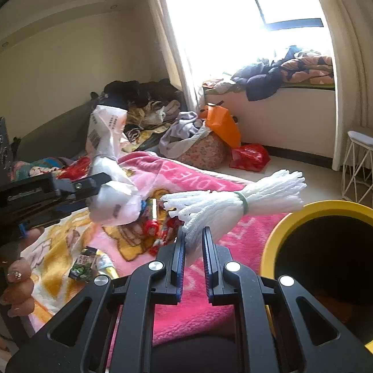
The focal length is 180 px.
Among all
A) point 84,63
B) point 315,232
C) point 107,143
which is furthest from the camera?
point 84,63

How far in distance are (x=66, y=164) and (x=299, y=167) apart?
6.771ft

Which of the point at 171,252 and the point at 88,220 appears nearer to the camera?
the point at 171,252

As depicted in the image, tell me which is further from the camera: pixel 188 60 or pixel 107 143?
pixel 188 60

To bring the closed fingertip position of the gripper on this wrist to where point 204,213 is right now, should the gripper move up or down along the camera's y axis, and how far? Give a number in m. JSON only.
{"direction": "up", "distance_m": 0.020}

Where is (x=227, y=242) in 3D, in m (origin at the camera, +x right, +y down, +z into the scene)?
(0.066, 0.090, 0.268)

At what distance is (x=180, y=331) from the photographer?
0.524ft

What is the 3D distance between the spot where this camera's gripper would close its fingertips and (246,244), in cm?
16.4

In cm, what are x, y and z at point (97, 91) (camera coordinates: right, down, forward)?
(-124.8, -130.7, 196.0)

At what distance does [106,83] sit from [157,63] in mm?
795

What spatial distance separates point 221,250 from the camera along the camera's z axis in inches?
3.60

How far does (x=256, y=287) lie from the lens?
60mm

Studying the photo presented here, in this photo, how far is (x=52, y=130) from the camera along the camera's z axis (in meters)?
1.65

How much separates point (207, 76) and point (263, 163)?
4.174 feet

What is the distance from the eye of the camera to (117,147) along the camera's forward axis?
20.6 cm

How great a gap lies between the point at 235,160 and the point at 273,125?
0.46m

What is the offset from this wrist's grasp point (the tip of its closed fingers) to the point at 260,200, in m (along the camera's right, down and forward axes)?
(0.055, -0.027, 0.007)

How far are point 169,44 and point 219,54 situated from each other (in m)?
0.76

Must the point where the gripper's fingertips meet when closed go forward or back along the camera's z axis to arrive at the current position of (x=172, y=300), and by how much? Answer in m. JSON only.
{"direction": "back", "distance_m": 0.065}

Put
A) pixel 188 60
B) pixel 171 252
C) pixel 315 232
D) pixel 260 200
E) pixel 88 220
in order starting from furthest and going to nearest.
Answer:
pixel 188 60 > pixel 88 220 > pixel 315 232 > pixel 260 200 > pixel 171 252

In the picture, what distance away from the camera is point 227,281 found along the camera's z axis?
0.07 m

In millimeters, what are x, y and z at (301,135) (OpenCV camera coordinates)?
(921, -418, 1167)

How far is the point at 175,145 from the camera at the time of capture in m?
1.51

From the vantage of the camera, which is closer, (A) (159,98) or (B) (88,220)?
(B) (88,220)

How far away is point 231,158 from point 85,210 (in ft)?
4.39

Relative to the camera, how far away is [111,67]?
1.97m

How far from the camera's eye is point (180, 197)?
0.14 m
